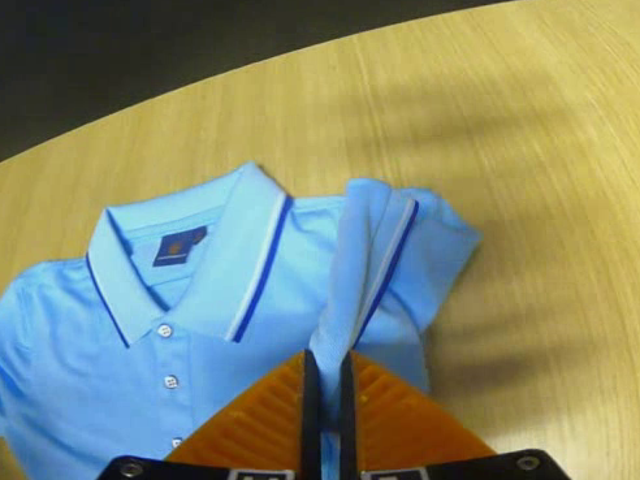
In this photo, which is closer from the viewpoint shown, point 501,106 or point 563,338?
point 563,338

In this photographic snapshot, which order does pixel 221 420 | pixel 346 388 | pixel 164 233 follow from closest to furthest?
pixel 221 420, pixel 346 388, pixel 164 233

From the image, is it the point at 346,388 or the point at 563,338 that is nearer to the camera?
the point at 346,388

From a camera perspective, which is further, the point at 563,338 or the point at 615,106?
the point at 615,106

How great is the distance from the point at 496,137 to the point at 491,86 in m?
0.051

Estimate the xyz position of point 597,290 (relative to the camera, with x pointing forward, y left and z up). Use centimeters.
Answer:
(18.0, -14.2, -3.6)

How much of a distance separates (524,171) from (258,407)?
0.204 metres

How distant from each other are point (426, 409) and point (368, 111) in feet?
0.761

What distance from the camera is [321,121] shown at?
0.286 metres

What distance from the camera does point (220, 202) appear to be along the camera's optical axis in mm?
270

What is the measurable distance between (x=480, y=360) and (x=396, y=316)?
5.2cm

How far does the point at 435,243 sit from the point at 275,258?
9.1 cm

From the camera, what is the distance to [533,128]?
232 mm

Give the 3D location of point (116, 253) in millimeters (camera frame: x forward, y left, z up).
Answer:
(272, 144, -15)

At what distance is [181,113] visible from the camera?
33.8 cm

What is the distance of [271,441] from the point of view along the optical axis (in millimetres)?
92

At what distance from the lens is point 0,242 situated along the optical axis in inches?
13.54

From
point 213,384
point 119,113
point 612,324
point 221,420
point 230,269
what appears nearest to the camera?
point 221,420

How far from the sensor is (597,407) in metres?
0.155

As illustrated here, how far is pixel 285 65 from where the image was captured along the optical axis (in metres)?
0.326

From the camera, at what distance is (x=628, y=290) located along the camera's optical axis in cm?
17.4

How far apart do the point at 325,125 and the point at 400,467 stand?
25.3 centimetres

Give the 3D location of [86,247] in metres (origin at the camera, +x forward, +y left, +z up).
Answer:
(0.301, 0.188, -0.014)
